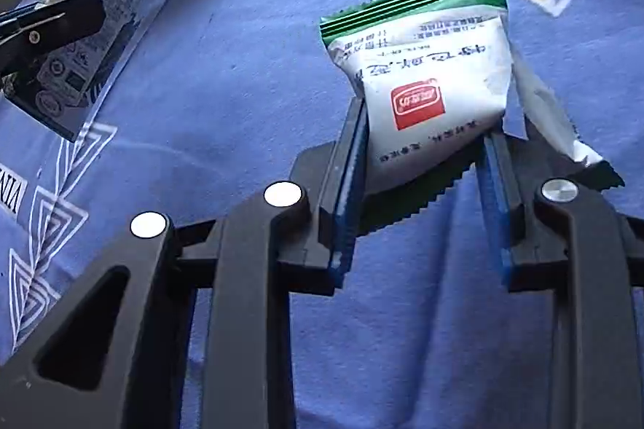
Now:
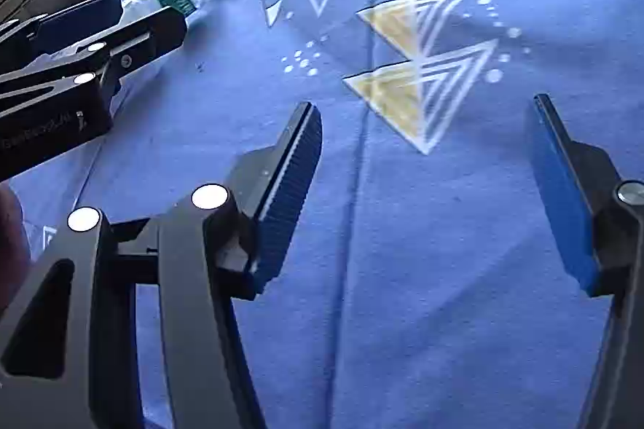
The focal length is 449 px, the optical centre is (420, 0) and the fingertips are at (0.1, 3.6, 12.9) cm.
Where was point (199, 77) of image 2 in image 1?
out of view
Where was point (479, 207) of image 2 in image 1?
[624, 67]
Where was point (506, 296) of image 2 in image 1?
out of view
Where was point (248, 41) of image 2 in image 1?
out of view
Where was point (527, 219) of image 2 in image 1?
out of view
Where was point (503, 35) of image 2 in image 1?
out of view
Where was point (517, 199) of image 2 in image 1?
out of view
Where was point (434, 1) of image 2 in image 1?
out of view
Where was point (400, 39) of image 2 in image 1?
out of view
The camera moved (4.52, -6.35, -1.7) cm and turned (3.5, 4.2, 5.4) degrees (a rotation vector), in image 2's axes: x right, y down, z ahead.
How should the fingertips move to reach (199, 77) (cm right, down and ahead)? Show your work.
Same point in image 1: out of view, so can't triangulate
Depth: about 32.4 cm
Right of the camera: about -17.6 cm
Down from the camera: about 6.2 cm
From the fingertips = (right, down, depth) - fingertips = (-17.6, 6.2, 32.4) - (0.1, 3.6, 12.9) = (-17.7, 2.6, 19.5) cm
Between the fingers? no
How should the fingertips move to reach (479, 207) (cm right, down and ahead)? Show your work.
Same point in image 1: (624, 67)
Lens distortion: too large to triangulate
Depth: about 18.5 cm
Right of the camera: about 2.7 cm
Down from the camera: about 9.3 cm
From the fingertips = (right, down, depth) - fingertips = (2.7, 9.3, 18.5) - (0.1, 3.6, 12.9) = (2.6, 5.7, 5.6) cm
Between the fingers? no
